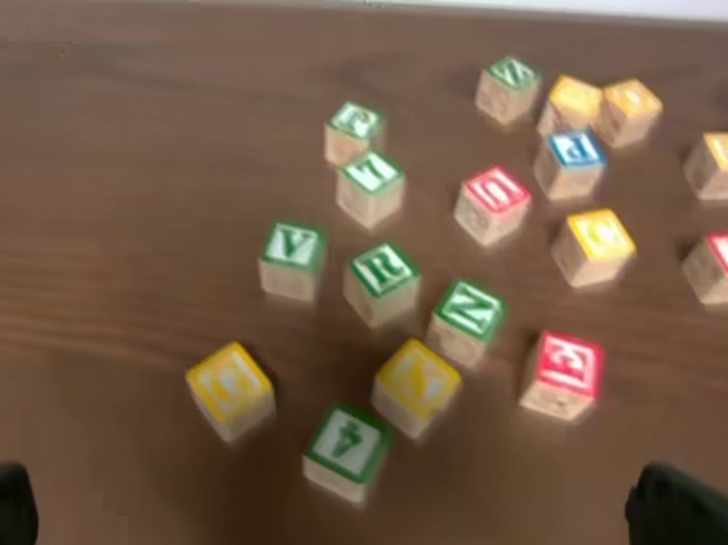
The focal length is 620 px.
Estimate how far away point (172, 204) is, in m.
0.39
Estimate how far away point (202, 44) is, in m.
0.49
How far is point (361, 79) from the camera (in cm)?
46.7
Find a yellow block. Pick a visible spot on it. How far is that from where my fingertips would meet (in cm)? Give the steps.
Where the fingertips would meet: at (320, 499), depth ≈ 9.5 cm
Yellow block: at (599, 231), depth ≈ 34.8 cm
Forward = object depth - fingertip depth = 34.8 - 9.5 = 25.3 cm
Right of the fingertips ≈ 15.4 cm
Down from the fingertips ≈ -6.1 cm
Total distance = √(forward² + right² + down²) = √(25.3² + 15.4² + (-6.1)²) = 30.2 cm
